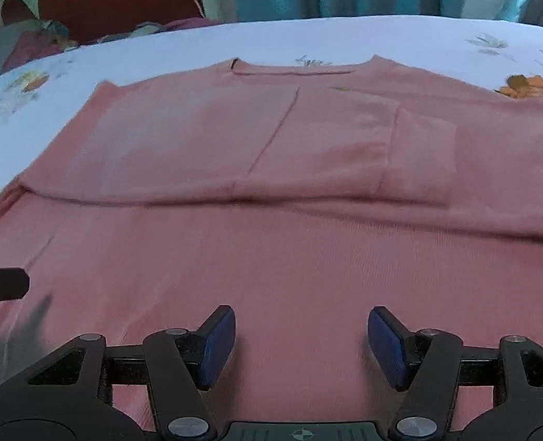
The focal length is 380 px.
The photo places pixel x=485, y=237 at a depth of two hundred six millimetres.
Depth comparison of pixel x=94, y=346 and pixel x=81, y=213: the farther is pixel x=81, y=213.
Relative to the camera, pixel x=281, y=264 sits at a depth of two hundred eighteen millimetres.
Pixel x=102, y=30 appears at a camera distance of one thousand five hundred forty millimetres.
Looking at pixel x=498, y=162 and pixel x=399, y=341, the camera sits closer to pixel x=399, y=341.
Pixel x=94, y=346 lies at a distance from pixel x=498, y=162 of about two hundred seventy-seven millimetres.
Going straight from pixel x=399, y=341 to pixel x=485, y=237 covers one hundred forty-three millimetres.
